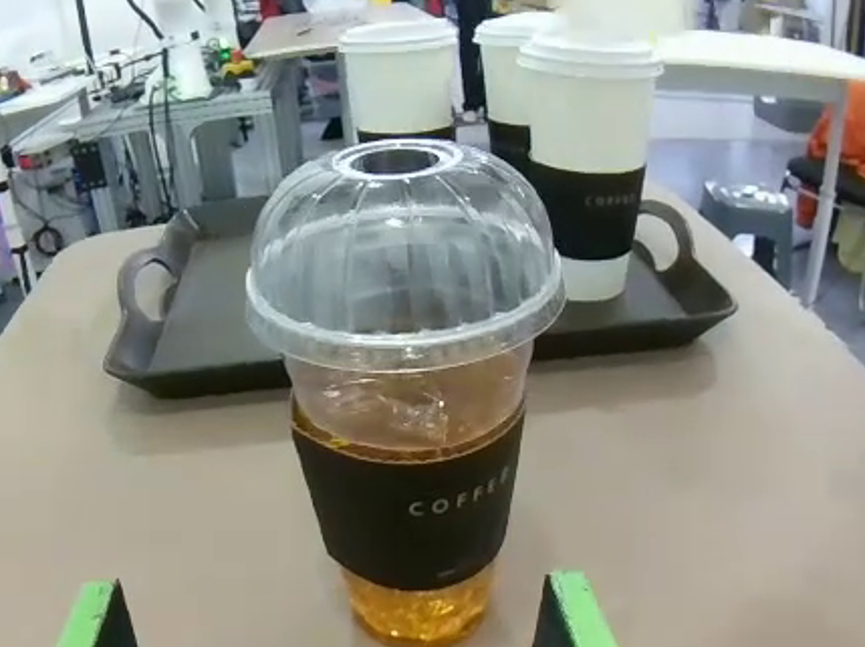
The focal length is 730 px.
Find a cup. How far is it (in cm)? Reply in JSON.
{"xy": [404, 287], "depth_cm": 17.5}
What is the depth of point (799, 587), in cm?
26.0
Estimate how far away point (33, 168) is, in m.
2.631
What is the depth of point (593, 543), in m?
0.300
